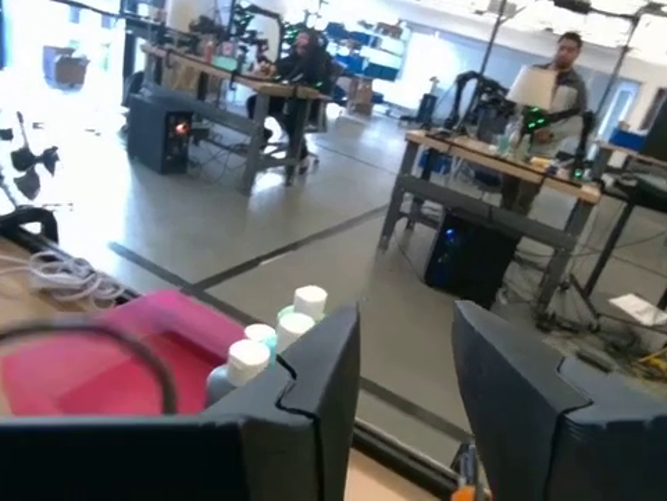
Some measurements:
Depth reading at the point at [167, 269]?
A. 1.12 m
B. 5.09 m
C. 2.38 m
C.
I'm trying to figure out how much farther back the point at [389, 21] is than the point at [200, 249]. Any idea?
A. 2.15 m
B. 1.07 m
A.
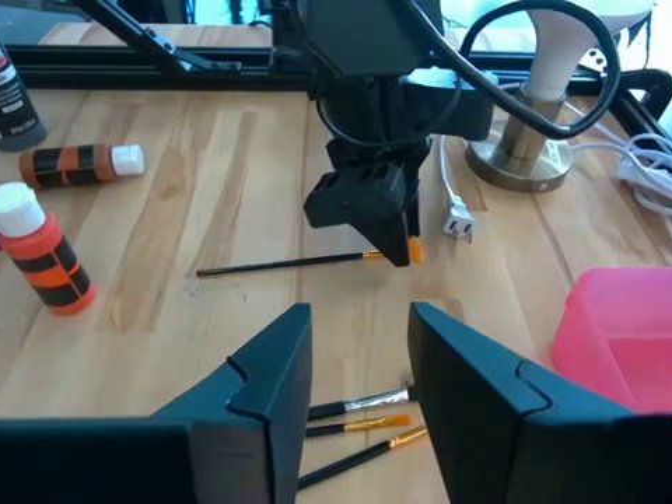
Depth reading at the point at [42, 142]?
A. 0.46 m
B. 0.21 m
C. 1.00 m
A.
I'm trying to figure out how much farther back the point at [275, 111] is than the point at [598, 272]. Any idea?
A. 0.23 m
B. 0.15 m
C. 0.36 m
A.
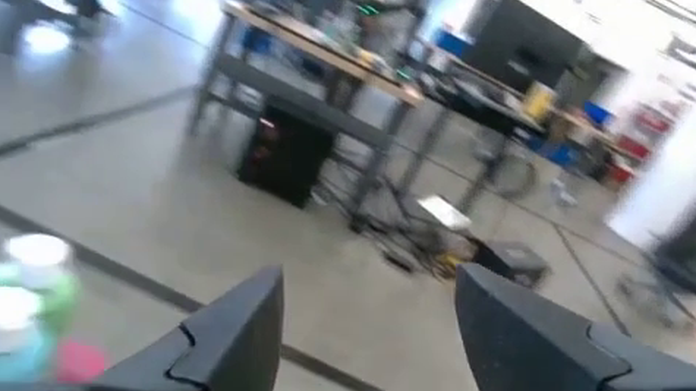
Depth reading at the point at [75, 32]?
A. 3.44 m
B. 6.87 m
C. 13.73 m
A.
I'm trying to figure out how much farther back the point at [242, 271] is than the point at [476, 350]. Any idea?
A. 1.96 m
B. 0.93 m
A.
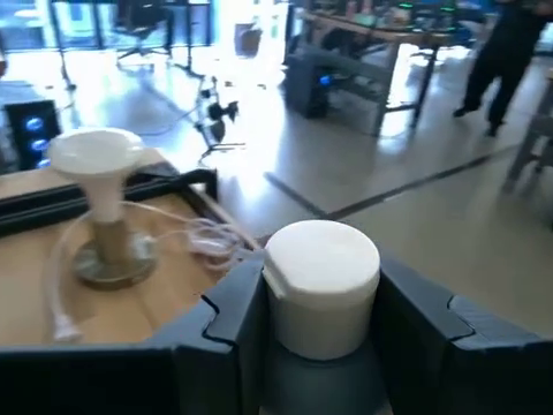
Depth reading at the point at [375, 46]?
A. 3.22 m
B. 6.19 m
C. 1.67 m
A.
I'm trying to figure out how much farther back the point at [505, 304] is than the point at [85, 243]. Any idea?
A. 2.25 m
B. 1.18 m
B.
